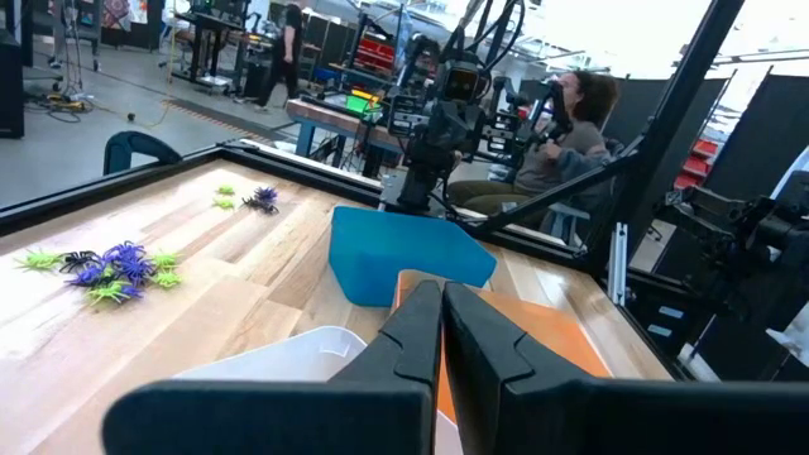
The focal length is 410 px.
How far must the fingertips go to be at the teal bin seen at column 377, row 254?
[A] 317 millimeters
[B] 183 millimeters
A
Report the distance the black spider seen at column 80, row 259 lies ahead of the fingertips along the gripper's heading.
[A] 242 millimeters
[B] 165 millimeters
A
So is the black spider seen at column 80, row 259 left of the fingers, or right of them?
[A] left
[B] right
A
